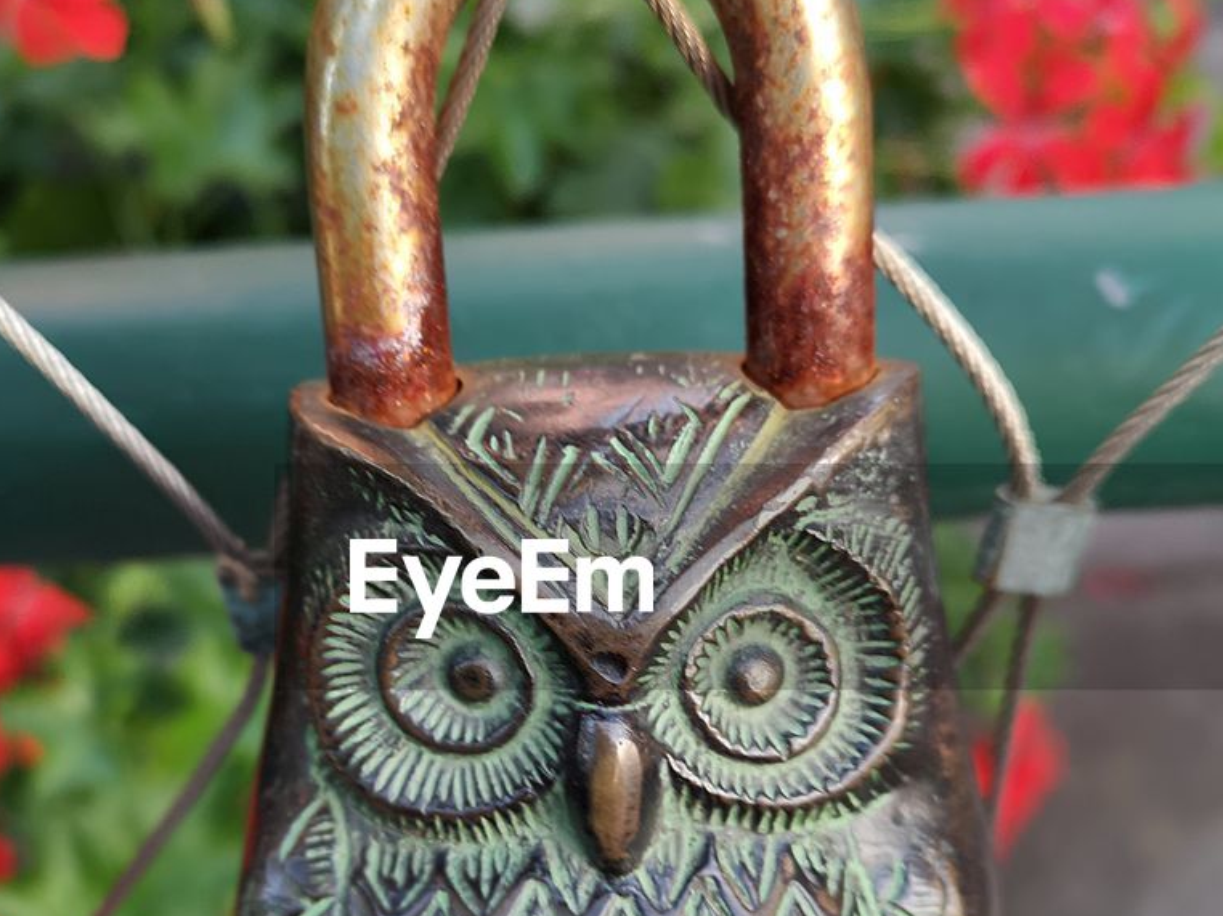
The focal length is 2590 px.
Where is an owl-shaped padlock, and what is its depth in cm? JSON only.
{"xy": [671, 713], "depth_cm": 19.6}
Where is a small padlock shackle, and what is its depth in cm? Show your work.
Pixel: (771, 111)
Edge pixels: (308, 122), (864, 92)
Apparent span = sqrt((864 - 308)^2 + (122 - 92)^2) = 557 px
Physical span: about 4.2 cm
Distance = focal length * physical span / apparent span = 2590 * 4.2 / 557 = 19.5 cm
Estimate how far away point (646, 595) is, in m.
0.19
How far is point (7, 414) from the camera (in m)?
0.25
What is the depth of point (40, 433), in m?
0.25
